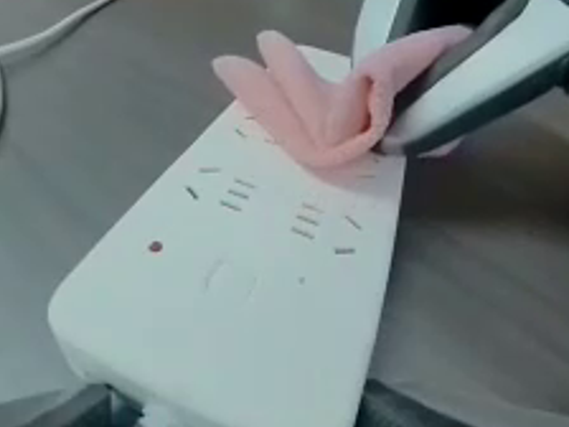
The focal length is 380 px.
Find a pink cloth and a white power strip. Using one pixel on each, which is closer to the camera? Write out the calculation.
Pink cloth: pixel (321, 123), depth ~ 14.6 cm
White power strip: pixel (229, 298), depth ~ 10.2 cm
Comparison: 10.2 < 14.6
Closer: white power strip
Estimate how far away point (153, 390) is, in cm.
8.4
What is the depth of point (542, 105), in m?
0.292
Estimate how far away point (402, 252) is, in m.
0.157
